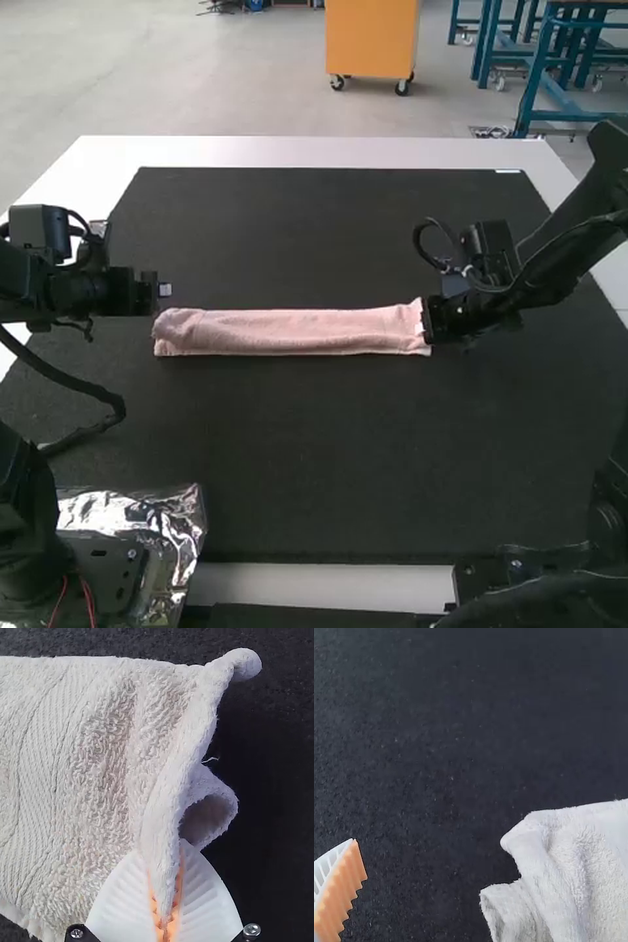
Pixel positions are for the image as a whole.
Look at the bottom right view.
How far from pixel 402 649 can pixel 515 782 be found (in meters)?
0.154

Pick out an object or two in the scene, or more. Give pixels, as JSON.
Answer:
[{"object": "towel", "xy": [591, 870]}]

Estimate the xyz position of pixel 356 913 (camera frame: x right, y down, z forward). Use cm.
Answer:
(-6.4, 7.0, 17.7)

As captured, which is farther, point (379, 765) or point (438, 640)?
point (438, 640)

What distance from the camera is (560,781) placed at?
23.0 cm

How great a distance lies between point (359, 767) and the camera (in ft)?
0.726

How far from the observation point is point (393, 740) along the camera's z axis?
234mm

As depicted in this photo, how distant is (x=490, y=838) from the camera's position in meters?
0.207

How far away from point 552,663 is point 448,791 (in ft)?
0.502

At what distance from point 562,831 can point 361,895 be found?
0.397 feet

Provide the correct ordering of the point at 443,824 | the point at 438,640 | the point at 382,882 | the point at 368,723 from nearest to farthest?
the point at 382,882 → the point at 443,824 → the point at 368,723 → the point at 438,640

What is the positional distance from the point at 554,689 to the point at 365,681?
14.9cm

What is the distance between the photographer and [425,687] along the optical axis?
0.851 ft

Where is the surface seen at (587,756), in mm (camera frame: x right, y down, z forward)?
(82, -20, 243)

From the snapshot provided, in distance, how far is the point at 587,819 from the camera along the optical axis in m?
0.209

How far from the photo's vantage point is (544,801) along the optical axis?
222mm

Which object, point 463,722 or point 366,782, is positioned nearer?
point 366,782

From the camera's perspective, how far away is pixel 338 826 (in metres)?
0.201
